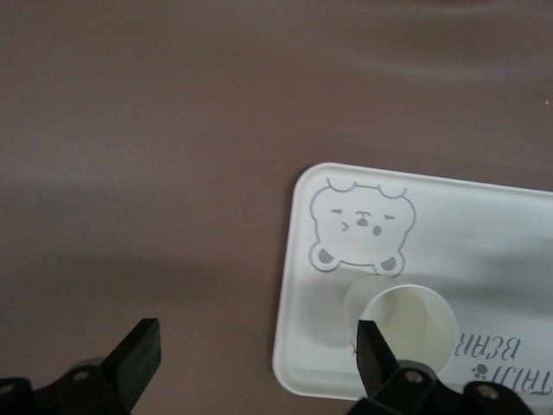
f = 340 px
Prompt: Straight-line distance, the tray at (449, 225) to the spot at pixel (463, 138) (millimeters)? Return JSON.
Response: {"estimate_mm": 86}

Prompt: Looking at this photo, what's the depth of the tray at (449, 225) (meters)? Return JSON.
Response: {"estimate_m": 0.324}

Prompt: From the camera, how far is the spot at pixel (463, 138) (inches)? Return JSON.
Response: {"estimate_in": 12.8}

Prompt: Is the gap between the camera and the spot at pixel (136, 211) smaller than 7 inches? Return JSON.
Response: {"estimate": false}

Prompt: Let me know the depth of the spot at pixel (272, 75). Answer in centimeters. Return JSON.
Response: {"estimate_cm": 31.7}

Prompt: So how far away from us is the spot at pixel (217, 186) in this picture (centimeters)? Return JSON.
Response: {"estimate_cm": 31.8}

